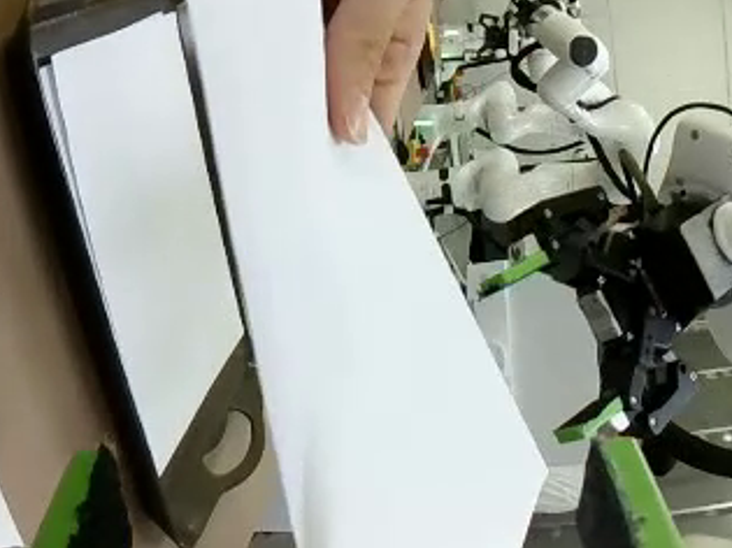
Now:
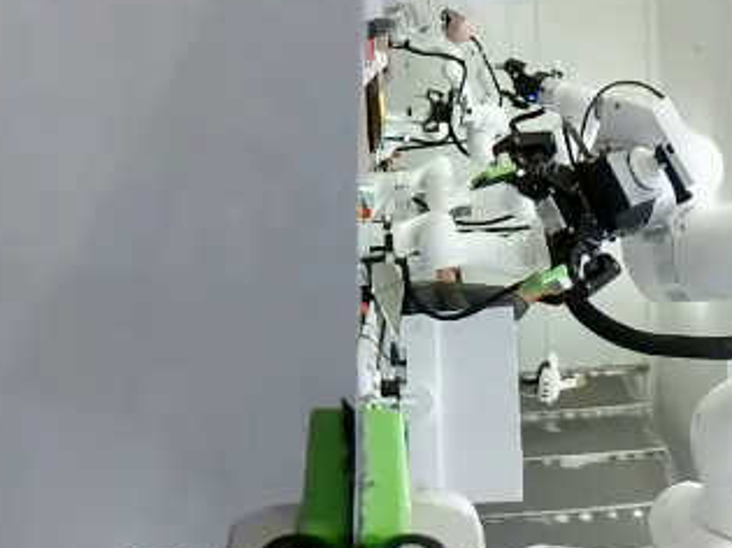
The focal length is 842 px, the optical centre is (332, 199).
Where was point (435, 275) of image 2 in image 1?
[501, 218]
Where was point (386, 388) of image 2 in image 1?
hidden
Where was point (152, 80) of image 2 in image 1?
out of view
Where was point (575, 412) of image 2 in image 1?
hidden
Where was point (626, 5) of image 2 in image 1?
out of view
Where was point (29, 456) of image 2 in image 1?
out of view
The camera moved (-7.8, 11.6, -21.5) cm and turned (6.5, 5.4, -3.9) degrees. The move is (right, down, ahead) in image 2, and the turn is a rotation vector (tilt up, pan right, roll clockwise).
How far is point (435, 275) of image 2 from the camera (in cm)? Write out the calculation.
Match in image 1: (501, 218)
Lens distortion: small
With the camera's turn undone = (501, 218) rotated by (-6.5, -5.4, 3.9) degrees = (416, 322)
Shift in y = 322 - 275 = 47 px
Pixels from centre = 322 - 199 = 123 px
Depth = (focal length * move down - pixels from centre * move ahead) / shift = (842 * 11.6 - 123 * (-21.5)) / 47 = (9767.2 - (-2644.5)) / 47 = 12411.7 / 47 = 264.1 cm
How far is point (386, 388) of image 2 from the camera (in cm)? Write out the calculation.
Match in image 1: hidden, so can't triangulate
Depth ≈ 262.0 cm
